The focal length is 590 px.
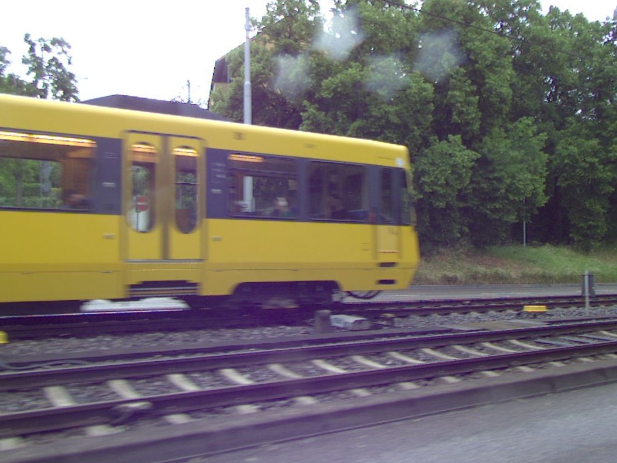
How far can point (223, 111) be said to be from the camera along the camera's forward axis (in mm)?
10790

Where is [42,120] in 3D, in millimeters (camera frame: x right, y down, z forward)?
(-4027, -1616, 8560)

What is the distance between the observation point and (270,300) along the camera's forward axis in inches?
443

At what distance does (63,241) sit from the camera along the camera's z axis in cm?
864

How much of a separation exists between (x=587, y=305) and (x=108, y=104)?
40.8 ft

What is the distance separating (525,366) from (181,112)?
6.73 metres

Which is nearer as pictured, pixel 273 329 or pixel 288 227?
pixel 273 329

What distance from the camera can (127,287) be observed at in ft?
30.4

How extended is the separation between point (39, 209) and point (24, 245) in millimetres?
561

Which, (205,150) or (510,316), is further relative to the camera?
(510,316)

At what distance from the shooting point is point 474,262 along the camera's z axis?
2845cm

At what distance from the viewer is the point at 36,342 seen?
7921 mm

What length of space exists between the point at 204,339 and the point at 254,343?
74 centimetres

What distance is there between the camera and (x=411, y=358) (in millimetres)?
7701

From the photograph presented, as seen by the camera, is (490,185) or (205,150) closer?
(205,150)

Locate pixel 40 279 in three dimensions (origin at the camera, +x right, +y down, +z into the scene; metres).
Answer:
(-4.03, 0.69, 8.48)

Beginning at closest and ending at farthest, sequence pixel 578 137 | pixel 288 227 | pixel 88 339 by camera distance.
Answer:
pixel 88 339, pixel 288 227, pixel 578 137

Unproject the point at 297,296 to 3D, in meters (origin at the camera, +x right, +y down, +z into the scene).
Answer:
(-0.22, 1.20, 11.37)

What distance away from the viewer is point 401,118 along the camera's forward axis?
95.1 feet

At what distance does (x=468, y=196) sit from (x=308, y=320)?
22.3 metres

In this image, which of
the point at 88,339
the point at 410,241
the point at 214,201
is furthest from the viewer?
the point at 410,241

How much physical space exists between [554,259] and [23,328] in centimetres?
3215

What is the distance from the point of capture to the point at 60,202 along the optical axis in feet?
28.5
